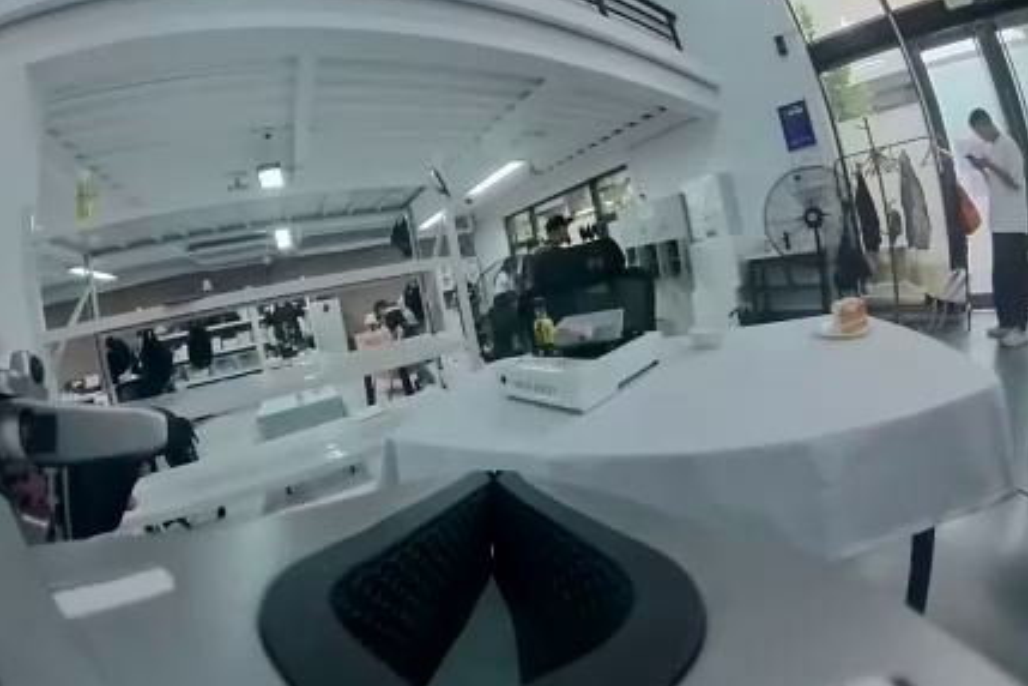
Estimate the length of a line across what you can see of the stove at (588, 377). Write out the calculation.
Real size ≈ 33.8 cm
Edges: (504, 394), (652, 365)
Apparent size = sqrt((652 - 504)^2 + (394 - 365)^2) = 151 px
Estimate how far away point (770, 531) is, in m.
0.38
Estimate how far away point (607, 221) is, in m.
4.72
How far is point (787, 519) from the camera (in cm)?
36.8
